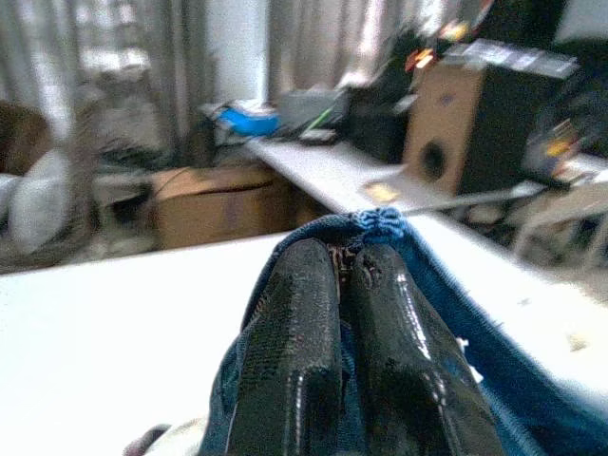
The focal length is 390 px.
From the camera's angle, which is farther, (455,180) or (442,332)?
(455,180)

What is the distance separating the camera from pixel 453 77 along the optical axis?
0.91 metres

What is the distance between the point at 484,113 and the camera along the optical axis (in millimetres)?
875

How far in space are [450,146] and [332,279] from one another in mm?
956

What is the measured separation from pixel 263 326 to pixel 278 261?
2.5cm

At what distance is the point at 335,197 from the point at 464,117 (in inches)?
14.03

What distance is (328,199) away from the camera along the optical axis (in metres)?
0.92

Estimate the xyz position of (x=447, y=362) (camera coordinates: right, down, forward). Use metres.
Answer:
(0.022, 0.021, 0.060)

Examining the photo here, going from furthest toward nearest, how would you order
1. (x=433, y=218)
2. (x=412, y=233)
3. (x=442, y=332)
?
(x=433, y=218) > (x=412, y=233) > (x=442, y=332)

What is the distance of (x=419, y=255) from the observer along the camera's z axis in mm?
107

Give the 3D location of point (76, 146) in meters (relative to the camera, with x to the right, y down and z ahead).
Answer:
(-0.665, -0.244, 1.092)

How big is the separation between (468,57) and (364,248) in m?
0.96

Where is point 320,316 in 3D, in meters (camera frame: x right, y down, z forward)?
(0.002, 0.015, 0.065)

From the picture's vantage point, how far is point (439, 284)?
0.355 ft

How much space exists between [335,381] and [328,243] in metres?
0.04

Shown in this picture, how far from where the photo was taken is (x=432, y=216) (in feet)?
2.87

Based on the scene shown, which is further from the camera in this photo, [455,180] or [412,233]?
[455,180]

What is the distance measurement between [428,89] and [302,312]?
3.365 feet

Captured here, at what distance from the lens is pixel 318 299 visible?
0.07 m

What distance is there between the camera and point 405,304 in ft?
0.22

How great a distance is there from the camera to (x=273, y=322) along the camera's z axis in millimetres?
65

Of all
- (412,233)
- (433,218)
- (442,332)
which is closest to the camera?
(442,332)
